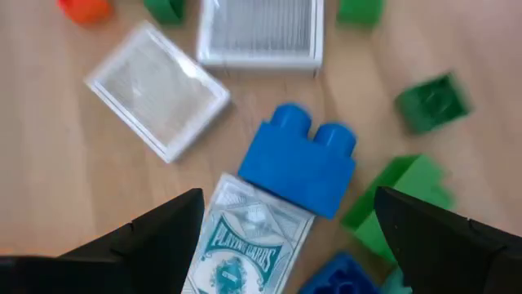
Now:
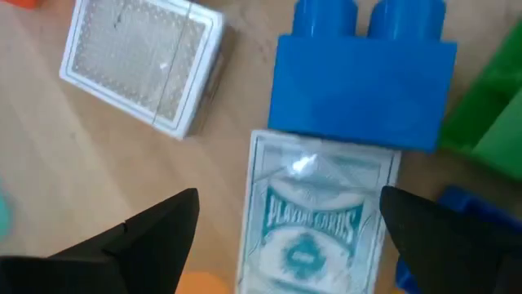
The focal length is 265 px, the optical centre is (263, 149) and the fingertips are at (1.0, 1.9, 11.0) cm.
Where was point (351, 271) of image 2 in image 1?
out of view
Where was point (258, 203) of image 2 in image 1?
[210, 226]
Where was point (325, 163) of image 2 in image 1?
[265, 210]
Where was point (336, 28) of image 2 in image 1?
[297, 129]
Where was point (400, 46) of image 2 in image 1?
[327, 153]
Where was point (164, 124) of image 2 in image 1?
[158, 147]
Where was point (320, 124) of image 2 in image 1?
[271, 182]
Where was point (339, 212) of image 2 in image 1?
[265, 248]
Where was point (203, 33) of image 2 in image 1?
[212, 98]
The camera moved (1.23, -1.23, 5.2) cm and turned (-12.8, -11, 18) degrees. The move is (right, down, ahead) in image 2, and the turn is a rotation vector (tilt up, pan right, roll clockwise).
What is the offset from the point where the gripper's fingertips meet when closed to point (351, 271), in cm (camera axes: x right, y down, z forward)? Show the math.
Match in image 1: out of view, so can't triangulate
Estimated depth ≈ 12.0 cm
Right of the camera = (x - centre x) · depth / focal length = (351 - 263) · 12.0 / 265 = 4.0 cm
Down from the camera = (y - centre y) · depth / focal length = (271 - 149) · 12.0 / 265 = 5.5 cm
Offset = (right, down, depth) - fingertips = (4.0, 5.5, 12.0) - (1.0, 1.9, 11.0) = (3.0, 3.6, 1.0) cm
Is that point where the fingertips would close? no
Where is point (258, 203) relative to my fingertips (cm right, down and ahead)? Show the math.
Match in image 1: (210, 226)
Lens distortion: small
With the camera's turn undone = (210, 226) rotated by (12.8, 11, -18) degrees = (278, 169)
Shift in y = 169 - 203 = -34 px
Pixels from centre = 169 - 149 = 20 px
Depth = (focal length · move down - pixels from centre · move ahead) / shift = (265 · (-1.23) - 20 · 5.2) / (-34) = (-325.95 - 104) / (-34) = -429.95 / (-34) = 12.6 cm
Right of the camera = (x - centre x) · depth / focal length = (258 - 263) · 12.6 / 265 = -0.2 cm
Down from the camera = (y - centre y) · depth / focal length = (203 - 149) · 12.6 / 265 = 2.6 cm
Offset = (right, down, depth) - fingertips = (-0.2, 2.6, 12.6) - (1.0, 1.9, 11.0) = (-1.2, 0.7, 1.6) cm
Is that point where the fingertips would close? maybe
